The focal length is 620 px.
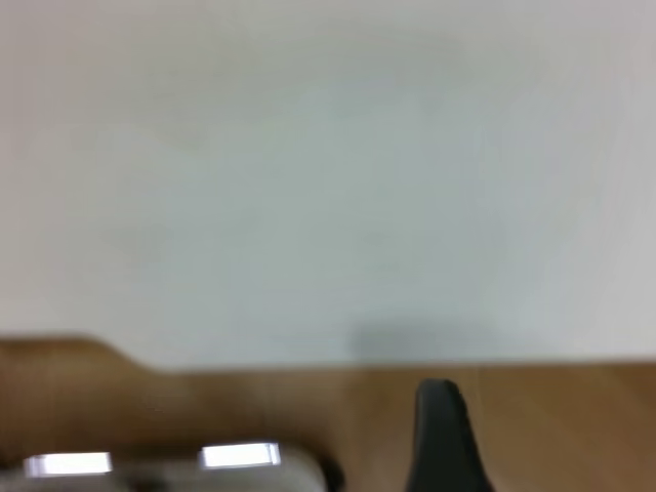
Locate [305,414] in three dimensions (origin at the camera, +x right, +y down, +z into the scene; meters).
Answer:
(-0.011, 0.109, 0.416)

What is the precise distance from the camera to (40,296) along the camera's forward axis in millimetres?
422

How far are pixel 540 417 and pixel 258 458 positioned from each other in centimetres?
19.0

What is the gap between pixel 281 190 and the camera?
434 mm

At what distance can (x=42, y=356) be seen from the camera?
417 millimetres

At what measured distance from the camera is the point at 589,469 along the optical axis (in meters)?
0.416

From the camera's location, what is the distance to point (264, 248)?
430mm

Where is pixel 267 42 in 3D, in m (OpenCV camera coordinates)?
(-0.039, -0.147, 0.441)

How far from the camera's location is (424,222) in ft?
1.425

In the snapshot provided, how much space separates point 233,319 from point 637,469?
0.287m

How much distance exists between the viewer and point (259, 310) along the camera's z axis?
16.73 inches

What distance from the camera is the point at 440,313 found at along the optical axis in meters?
0.428

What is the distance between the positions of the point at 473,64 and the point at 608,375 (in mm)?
234

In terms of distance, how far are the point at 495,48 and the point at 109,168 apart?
28.3 cm

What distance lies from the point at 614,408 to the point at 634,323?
0.196ft

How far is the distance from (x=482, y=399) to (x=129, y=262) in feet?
0.838

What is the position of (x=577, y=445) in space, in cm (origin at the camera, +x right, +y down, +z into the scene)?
(17.0, 12.9, 41.9)

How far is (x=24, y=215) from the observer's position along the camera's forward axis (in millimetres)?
428
